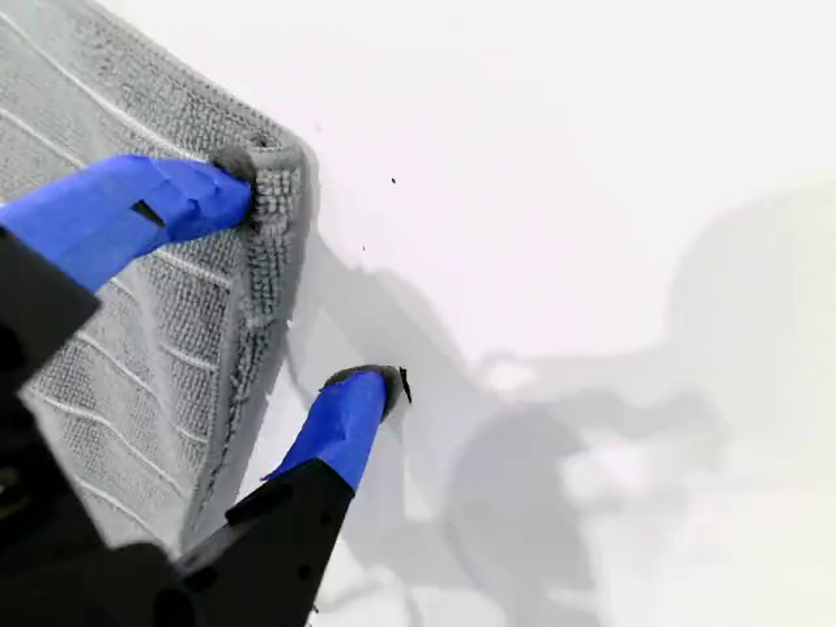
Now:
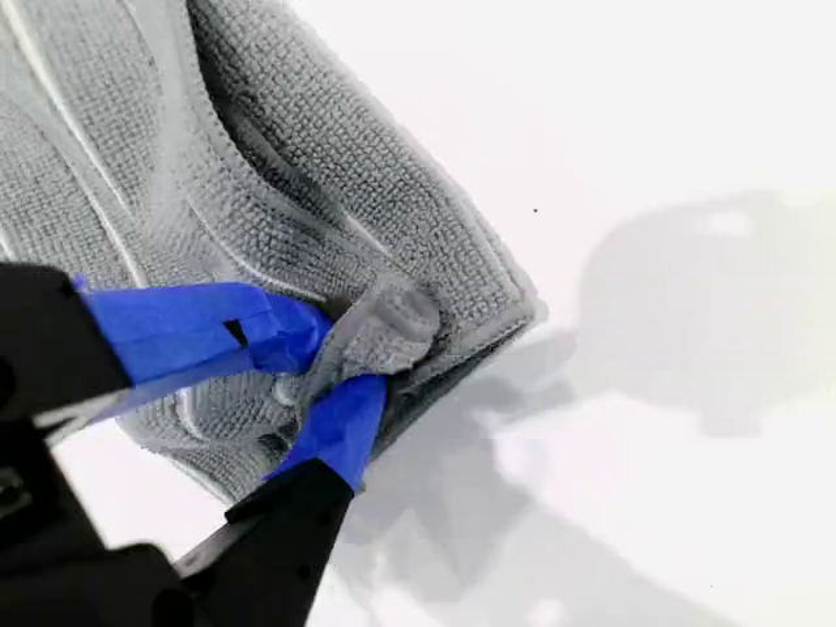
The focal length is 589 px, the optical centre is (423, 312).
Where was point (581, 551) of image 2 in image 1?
out of view
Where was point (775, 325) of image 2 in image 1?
out of view
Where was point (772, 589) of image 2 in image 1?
out of view
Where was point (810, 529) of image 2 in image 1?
out of view
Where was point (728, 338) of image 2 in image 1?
out of view
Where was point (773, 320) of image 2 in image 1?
out of view
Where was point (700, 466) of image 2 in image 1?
out of view
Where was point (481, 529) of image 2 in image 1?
out of view
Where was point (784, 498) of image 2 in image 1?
out of view
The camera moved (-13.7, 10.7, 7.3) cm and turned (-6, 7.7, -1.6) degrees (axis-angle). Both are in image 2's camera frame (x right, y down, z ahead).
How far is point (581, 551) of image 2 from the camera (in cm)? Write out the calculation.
In image 1: out of view, so can't triangulate
Estimated depth ≈ 15.8 cm
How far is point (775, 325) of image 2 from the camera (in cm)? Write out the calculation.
In image 1: out of view, so can't triangulate
Estimated depth ≈ 12.8 cm
